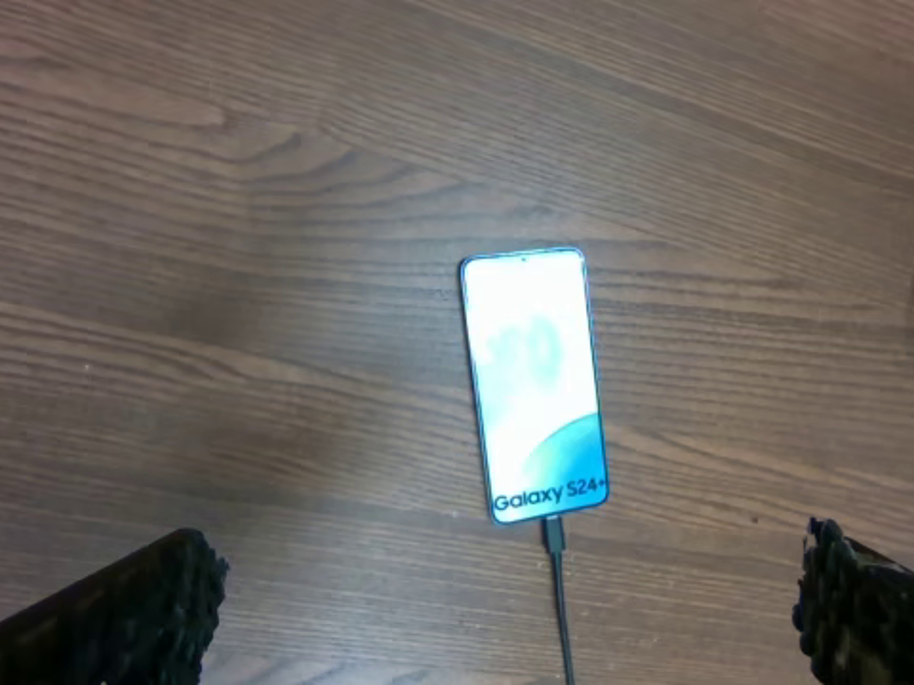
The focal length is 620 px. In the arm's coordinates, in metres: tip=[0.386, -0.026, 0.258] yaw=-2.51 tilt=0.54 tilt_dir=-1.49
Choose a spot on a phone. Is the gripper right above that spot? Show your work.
Phone: at (524, 286)
Going straight down, the gripper lands at: (374, 399)
Gap right in the image: about 0.084 m
Gap up in the image: about 0.065 m
Image right, in the arm's axes = (cos(yaw), sin(yaw)) = (cos(-2.51), sin(-2.51)) = (-0.807, -0.590)
Image up, in the arm's axes = (-sin(yaw), cos(yaw)) = (0.590, -0.807)
Move = gap right * image right + gap up * image up = 0.084 * (-0.807, -0.590) + 0.065 * (0.590, -0.807) = (-0.029, -0.102) m
Target = tip + move = (0.386, -0.026) + (-0.029, -0.102) = (0.357, -0.128) m
Length of the move = sqrt((-0.029)^2 + (-0.102)^2) = 0.106 m
Lined up (within 0.02 m)? 0.106 >= 0.02, so no
